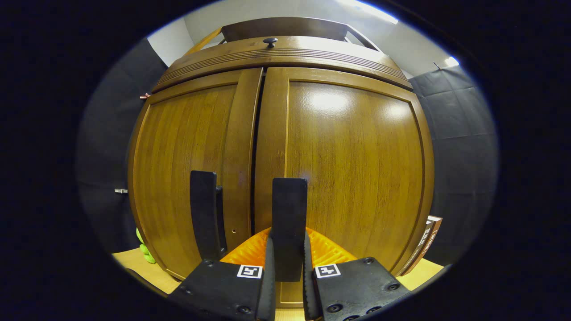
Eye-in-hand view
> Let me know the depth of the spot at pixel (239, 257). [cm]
7.8
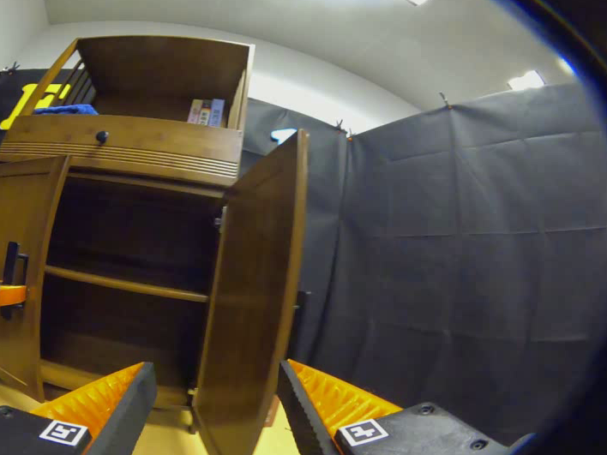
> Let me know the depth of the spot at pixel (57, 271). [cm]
33.6
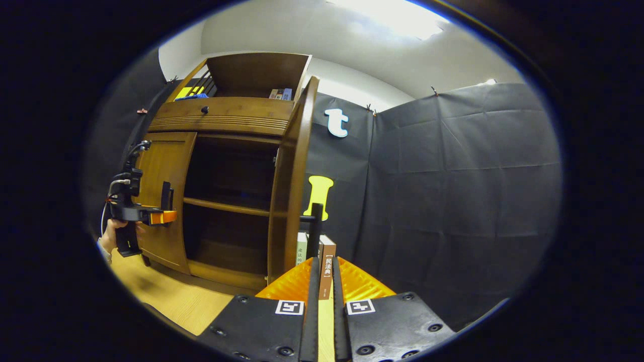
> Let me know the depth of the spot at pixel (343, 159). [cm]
106.8
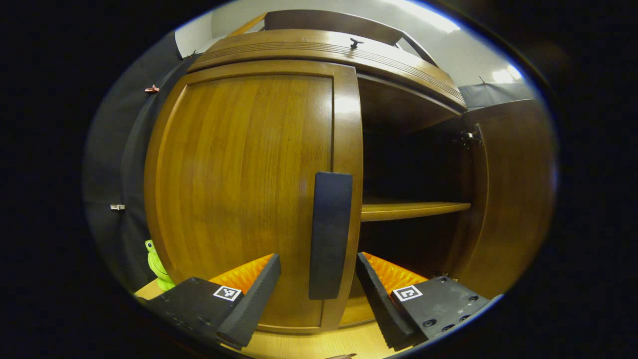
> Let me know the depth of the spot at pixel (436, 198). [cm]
31.3
